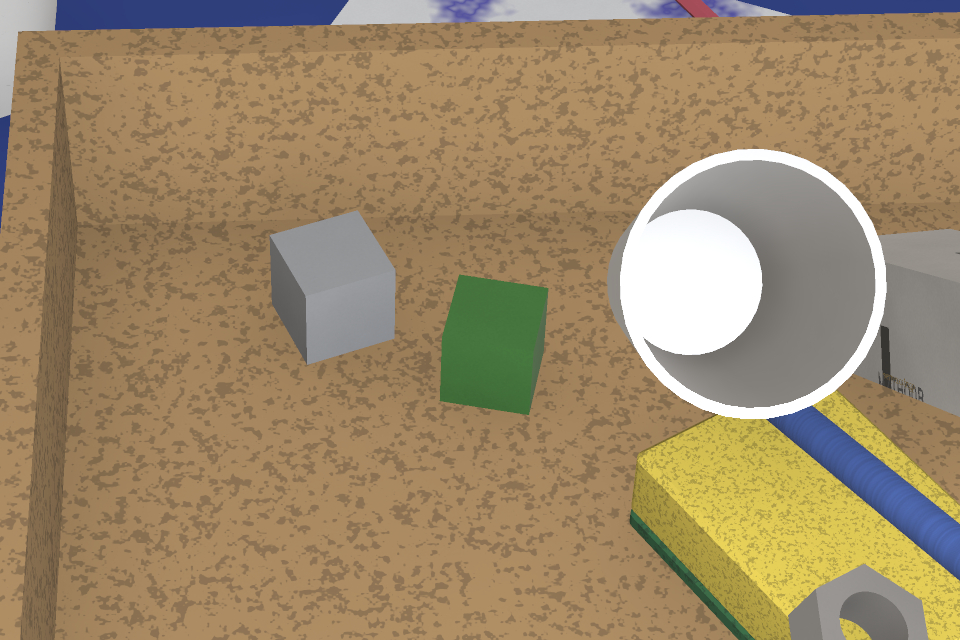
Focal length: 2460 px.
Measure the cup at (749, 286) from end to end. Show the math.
True size ≈ 7.2 cm
Endpoints: (658, 378), (847, 189)
Apparent size = √((847 − 658)² + (378 − 189)²) = 267 px
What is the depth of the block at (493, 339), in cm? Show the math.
True size ≈ 4.0 cm
Endpoints: (483, 407), (502, 281)
Apparent size = √((502 − 483)² + (407 − 281)²) = 127 px
Depth = focal length × true size ÷ apparent size = 2460 × 4.0 ÷ 127 = 77.5 cm
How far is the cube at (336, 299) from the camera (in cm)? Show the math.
True size ≈ 4.3 cm
Endpoints: (314, 222), (352, 350)
Apparent size = √((352 − 314)² + (350 − 222)²) = 134 px
Depth = focal length × true size ÷ apparent size = 2460 × 4.3 ÷ 134 = 78.9 cm
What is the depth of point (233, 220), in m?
0.83
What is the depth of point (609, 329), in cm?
80.4
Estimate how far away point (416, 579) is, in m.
0.73
